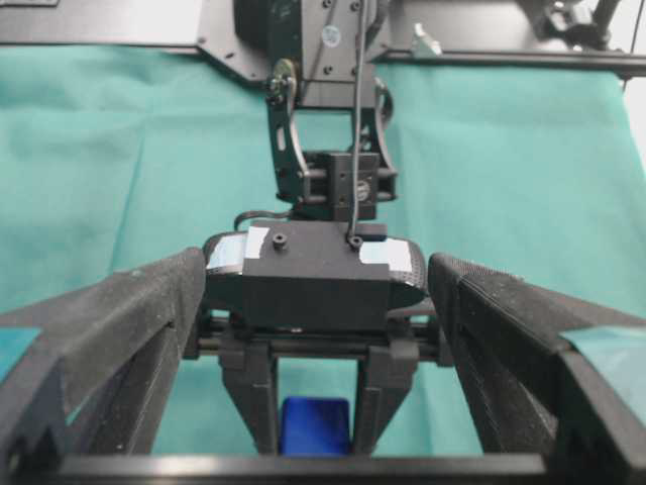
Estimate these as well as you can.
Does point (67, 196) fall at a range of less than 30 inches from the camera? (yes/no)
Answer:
yes
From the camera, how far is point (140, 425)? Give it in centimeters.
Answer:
12.5 centimeters
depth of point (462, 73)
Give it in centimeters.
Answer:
66.4 centimeters
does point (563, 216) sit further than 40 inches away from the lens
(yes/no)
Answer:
no
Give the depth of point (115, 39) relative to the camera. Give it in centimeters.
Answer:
68.3 centimeters
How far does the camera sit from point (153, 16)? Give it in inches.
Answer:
28.2 inches
